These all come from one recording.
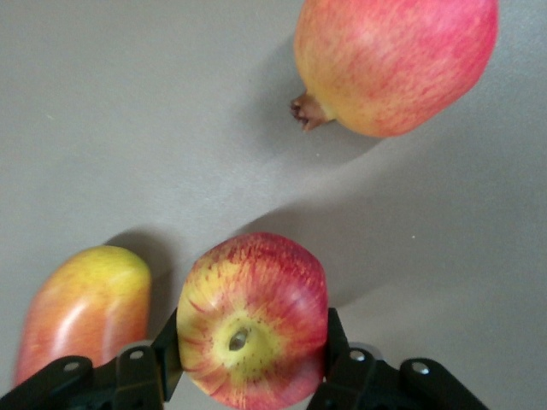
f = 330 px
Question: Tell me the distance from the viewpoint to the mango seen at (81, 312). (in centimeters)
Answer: 15.9

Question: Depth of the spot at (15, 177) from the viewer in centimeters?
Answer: 20.6

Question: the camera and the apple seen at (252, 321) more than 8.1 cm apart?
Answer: Yes.

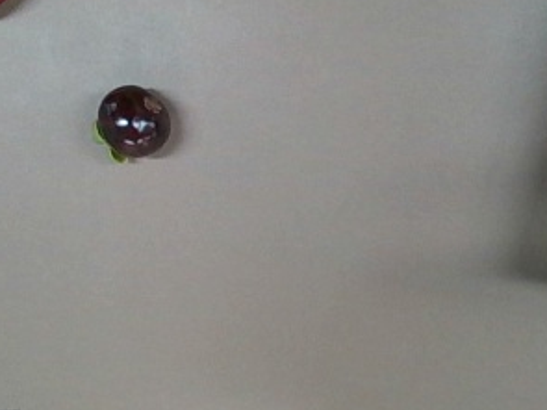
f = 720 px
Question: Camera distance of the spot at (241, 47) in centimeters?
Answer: 61.8

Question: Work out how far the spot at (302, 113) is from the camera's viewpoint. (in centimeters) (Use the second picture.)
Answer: 62.5

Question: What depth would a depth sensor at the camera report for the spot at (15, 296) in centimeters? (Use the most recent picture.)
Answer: 66.2

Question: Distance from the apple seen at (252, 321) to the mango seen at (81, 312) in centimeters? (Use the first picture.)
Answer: 9.3

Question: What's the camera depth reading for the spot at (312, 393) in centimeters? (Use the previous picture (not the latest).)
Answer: 12.9

